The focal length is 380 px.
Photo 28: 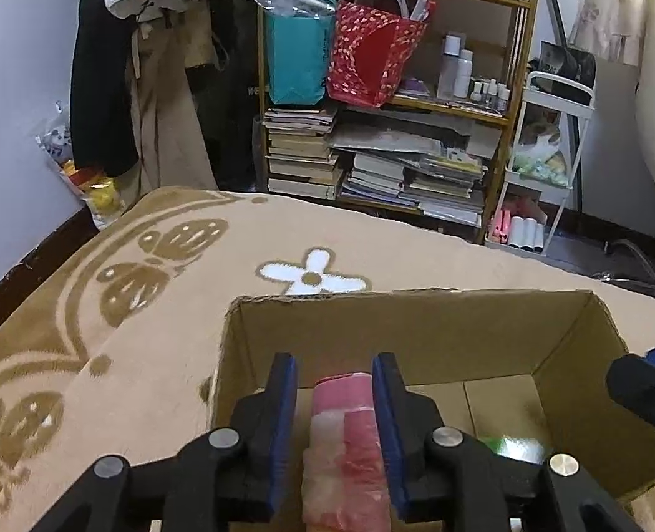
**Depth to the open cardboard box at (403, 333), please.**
24.0 centimeters

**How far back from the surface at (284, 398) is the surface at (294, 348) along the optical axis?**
15.1 centimeters

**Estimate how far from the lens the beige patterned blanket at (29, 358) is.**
29.6 centimeters

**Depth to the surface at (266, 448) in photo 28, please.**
7.6 centimeters

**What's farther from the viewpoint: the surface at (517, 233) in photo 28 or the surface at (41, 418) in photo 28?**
the surface at (517, 233) in photo 28

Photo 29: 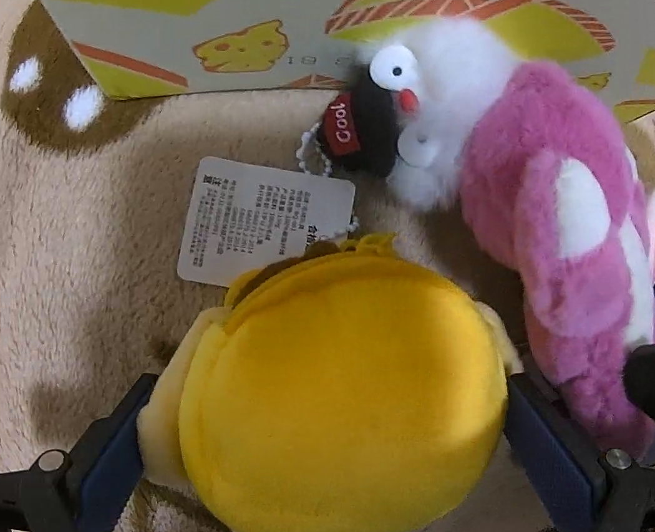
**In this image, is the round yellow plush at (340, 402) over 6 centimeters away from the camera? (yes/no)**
yes

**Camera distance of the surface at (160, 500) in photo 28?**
6.2 centimeters

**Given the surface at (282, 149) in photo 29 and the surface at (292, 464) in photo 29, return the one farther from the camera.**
the surface at (282, 149) in photo 29

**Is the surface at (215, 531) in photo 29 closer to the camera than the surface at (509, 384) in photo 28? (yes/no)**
yes

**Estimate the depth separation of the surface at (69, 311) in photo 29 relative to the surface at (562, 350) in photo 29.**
3.5 centimeters

